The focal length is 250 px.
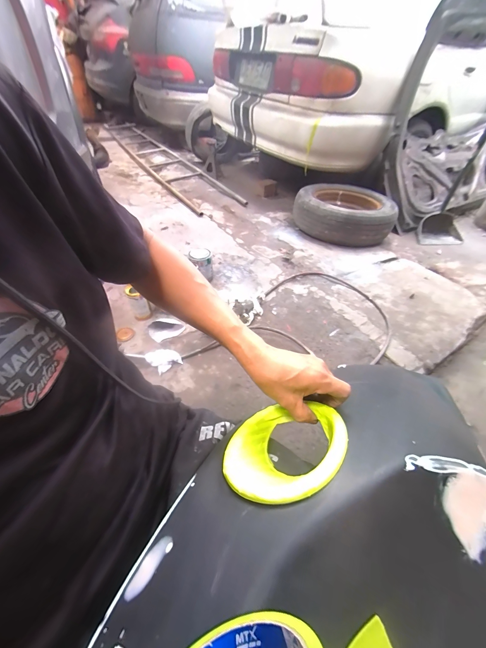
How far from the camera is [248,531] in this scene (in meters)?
0.222

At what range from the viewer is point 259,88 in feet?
5.466

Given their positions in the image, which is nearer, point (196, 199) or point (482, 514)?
point (482, 514)

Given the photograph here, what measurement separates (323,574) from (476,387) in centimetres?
101.0

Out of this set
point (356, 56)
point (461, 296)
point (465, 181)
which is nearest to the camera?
point (461, 296)

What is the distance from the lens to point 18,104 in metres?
0.164

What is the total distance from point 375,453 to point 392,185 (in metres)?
1.790

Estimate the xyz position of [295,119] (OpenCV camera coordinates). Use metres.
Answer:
(0.305, -1.204, 1.497)

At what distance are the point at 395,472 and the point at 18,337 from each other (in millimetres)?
341

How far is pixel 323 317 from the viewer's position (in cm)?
102.7

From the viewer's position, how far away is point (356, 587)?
7.39 inches

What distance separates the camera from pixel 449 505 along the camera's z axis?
0.259 meters

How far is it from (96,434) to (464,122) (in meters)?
2.882

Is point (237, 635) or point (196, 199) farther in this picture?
point (196, 199)

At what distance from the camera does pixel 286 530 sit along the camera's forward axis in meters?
0.218

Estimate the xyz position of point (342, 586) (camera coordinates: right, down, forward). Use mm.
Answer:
(74, 194, 188)

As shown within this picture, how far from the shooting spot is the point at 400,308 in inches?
42.00

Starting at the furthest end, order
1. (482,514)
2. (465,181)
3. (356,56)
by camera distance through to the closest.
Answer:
(465,181) → (356,56) → (482,514)

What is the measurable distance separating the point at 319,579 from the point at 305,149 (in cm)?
183.6

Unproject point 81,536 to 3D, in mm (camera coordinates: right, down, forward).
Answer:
(-139, 182, 217)

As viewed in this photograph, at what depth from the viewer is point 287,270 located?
122.1 cm

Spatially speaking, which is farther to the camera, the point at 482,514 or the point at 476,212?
the point at 476,212

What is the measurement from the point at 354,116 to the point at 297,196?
481 millimetres
